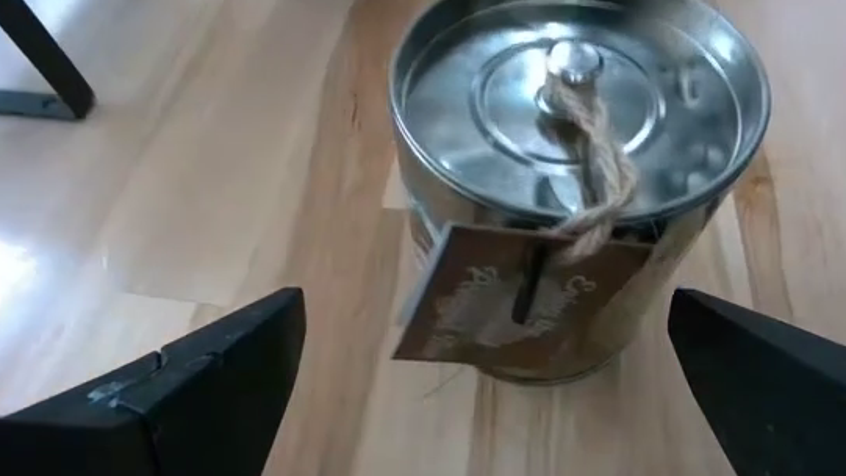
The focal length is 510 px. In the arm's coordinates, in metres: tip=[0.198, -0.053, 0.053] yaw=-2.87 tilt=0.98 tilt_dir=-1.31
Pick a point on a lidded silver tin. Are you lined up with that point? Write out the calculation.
Lidded silver tin: pixel (576, 179)
Where the gripper would land if lowered straight down: (486, 318)
Offset right in the picture ~ 0.015 m
Offset up in the picture ~ 0.011 m
Picture right, in the arm's axes = (cos(yaw), sin(yaw)) = (cos(-2.87), sin(-2.87)) = (-0.963, -0.268)
Picture up, in the arm's axes = (-sin(yaw), cos(yaw)) = (0.268, -0.963)
Move = offset right * picture right + offset up * picture up = 0.015 * (-0.963, -0.268) + 0.011 * (0.268, -0.963) = (-0.011, -0.015) m
Goal = tip + move = (0.198, -0.053) + (-0.011, -0.015) = (0.187, -0.068) m
Length of the move = sqrt((-0.011)**2 + (-0.015)**2) = 0.019 m
Lined up (within 0.02 m)? 0.019 < 0.02, so yes
